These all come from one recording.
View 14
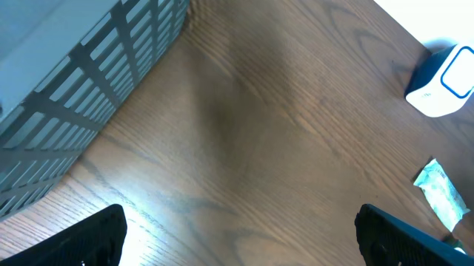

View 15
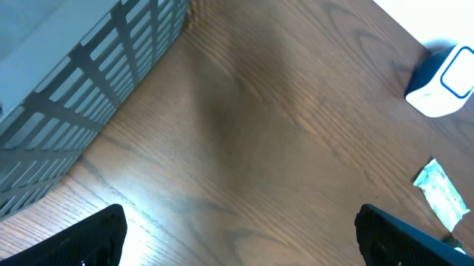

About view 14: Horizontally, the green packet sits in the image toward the right.
